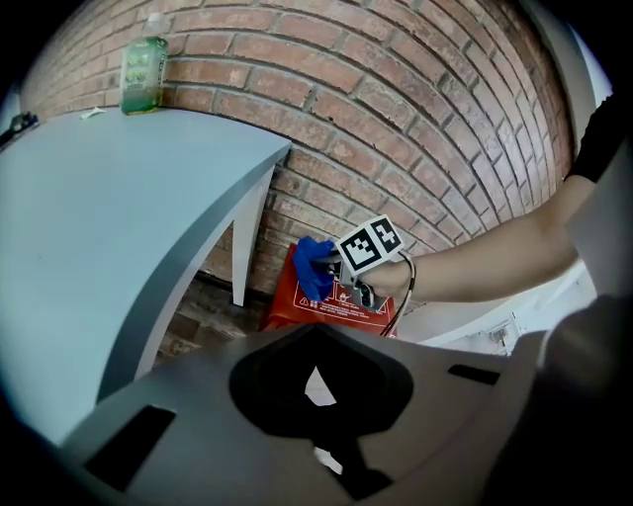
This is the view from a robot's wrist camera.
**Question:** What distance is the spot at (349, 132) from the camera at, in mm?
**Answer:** 235 millimeters

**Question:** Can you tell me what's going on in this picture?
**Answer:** A person's arm reaches out with a marker-covered device near a blue item and a red container, beside a pale table and a brick wall.

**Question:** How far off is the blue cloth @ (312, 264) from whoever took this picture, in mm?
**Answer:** 334 millimeters

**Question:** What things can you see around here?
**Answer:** Table, bottle, brick wall, red container, blue item, a person's arm

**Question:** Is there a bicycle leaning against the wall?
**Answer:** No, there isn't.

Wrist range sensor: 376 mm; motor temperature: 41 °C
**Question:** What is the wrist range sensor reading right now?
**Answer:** 376 mm

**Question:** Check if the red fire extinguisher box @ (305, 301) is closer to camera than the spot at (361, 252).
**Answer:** nope

